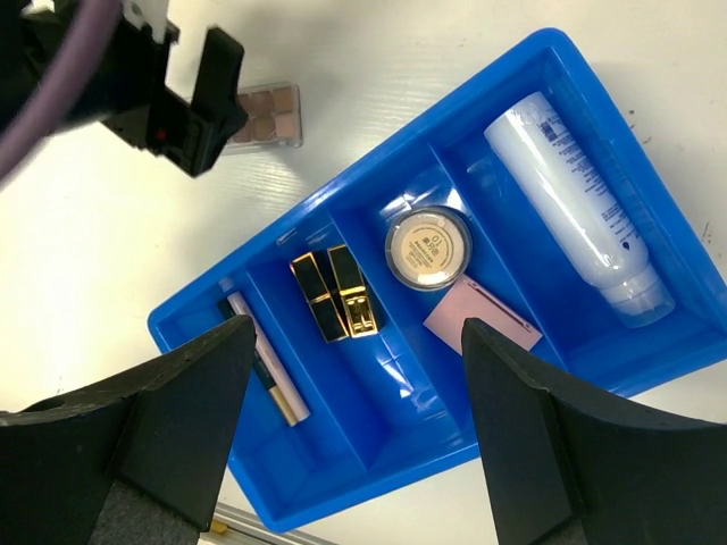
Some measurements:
The physical length of the white tube comes to roughly 16.0 centimeters.
The breadth of the round beige compact is about 6.1 centimeters.
The distance between the lens and the bin is 24.3 centimeters.
Ranking the white tube and the round beige compact by depth, the farther comes out as the round beige compact.
